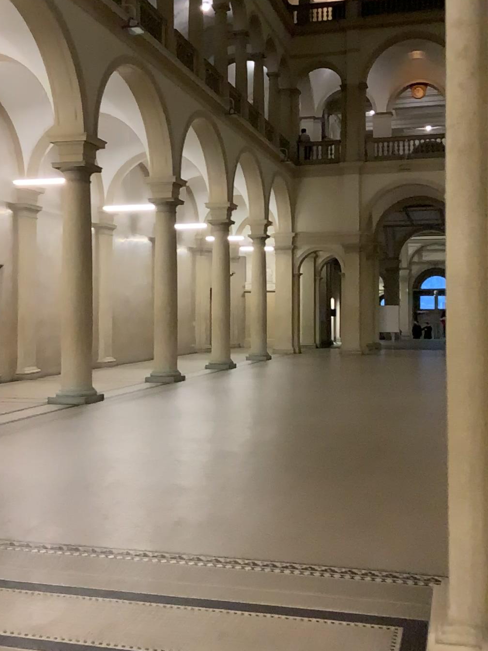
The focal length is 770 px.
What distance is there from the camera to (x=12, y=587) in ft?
14.7

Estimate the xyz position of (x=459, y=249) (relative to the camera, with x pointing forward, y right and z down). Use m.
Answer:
(3.25, 0.91, -0.32)

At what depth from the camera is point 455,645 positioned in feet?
10.5

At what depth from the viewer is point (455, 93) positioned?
319 cm

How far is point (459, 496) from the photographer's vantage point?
3237mm

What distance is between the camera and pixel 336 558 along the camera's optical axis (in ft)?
15.9

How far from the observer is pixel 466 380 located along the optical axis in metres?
3.23

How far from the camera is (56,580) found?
460 cm

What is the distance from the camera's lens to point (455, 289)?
327 cm

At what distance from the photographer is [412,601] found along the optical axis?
13.9 feet
